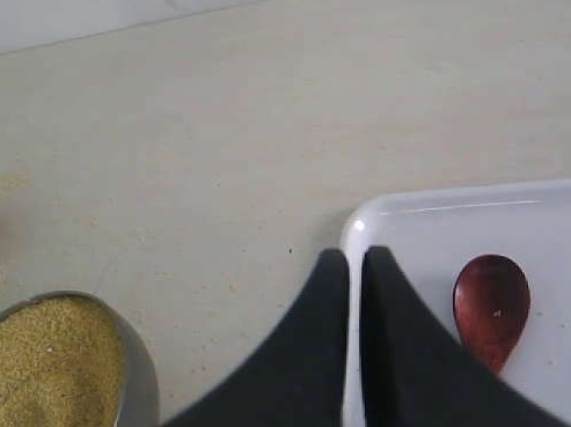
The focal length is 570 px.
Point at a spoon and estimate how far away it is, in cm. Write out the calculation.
Position in the image: (492, 306)
Edges: (453, 291), (525, 327)
Size in the image = sqrt((525 - 453)^2 + (327 - 291)^2) = 80 px
True size: about 4.1 cm
Depth = focal length * true size / size in the image = 570 * 4.1 / 80 = 29.2 cm
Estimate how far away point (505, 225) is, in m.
0.359
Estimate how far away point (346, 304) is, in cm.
9.3
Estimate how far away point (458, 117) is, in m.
0.437
